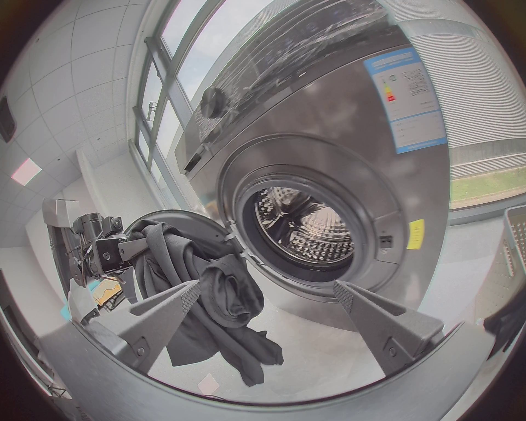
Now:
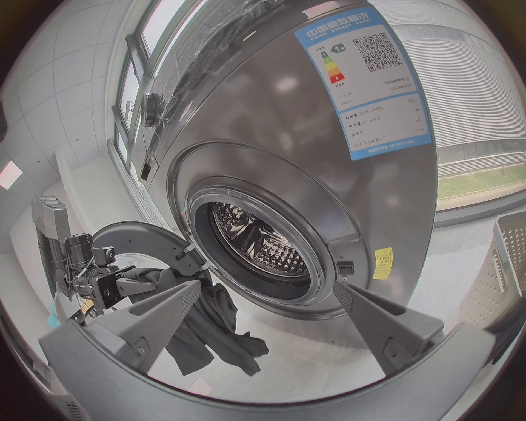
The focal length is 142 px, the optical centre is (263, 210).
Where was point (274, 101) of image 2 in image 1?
[345, 108]
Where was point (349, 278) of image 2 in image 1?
[388, 251]
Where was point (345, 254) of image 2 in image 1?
[386, 228]
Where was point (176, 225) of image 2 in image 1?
[219, 215]
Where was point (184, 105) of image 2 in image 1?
[259, 102]
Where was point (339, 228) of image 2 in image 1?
[384, 206]
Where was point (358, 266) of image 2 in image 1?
[396, 239]
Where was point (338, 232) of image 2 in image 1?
[383, 209]
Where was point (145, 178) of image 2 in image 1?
[189, 170]
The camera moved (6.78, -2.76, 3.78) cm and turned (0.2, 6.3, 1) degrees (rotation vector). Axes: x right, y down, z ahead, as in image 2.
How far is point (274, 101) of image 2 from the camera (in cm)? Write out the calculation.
Match in image 1: (345, 108)
Lens distortion: too large to triangulate
Depth ≈ 9.7 cm
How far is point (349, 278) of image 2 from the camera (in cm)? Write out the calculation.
Match in image 1: (388, 251)
Lens distortion: too large to triangulate
Depth ≈ 16.7 cm
